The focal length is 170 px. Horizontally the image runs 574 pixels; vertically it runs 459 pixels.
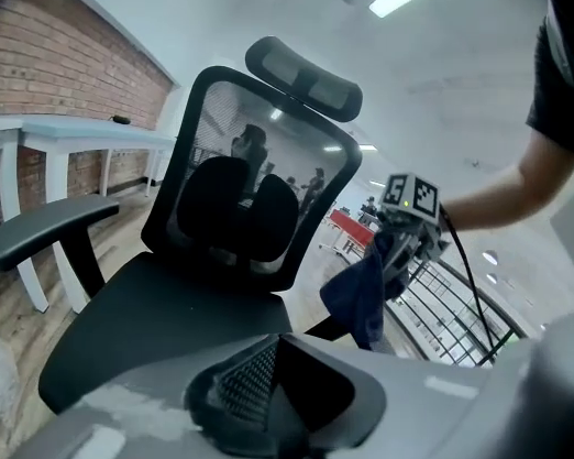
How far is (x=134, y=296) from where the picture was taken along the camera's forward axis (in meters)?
0.256

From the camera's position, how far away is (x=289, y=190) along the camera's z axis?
1.497 feet

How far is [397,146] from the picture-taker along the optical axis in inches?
100.23

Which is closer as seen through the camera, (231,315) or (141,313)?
(141,313)

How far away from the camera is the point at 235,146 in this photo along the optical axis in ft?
1.301

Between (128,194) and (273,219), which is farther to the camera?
(128,194)

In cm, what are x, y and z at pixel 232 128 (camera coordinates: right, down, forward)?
(-13.4, -26.3, 38.8)

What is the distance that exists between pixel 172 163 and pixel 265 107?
28.2cm

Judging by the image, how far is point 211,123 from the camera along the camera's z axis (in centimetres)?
37.0

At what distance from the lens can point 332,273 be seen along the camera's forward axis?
87.89 inches

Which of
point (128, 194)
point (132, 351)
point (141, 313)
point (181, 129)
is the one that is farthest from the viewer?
point (128, 194)

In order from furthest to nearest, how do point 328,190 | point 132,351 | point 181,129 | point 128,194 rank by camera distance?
point 128,194 > point 328,190 > point 181,129 > point 132,351

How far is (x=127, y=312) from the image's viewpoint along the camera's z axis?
0.217 m

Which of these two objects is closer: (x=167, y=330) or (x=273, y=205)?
(x=167, y=330)

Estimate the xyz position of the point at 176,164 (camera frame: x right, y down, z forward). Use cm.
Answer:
(-26.7, -16.8, 35.4)

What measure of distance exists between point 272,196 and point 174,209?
25.7 centimetres

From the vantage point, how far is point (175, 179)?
1.177 feet

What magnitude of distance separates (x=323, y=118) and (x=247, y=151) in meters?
0.251

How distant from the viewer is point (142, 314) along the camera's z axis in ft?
0.772

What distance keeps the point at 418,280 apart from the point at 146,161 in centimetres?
408.0

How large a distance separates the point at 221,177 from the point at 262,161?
0.369ft

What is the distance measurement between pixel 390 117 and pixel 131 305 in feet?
11.616

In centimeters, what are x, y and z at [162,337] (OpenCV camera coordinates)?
(-23.5, 19.7, 22.2)
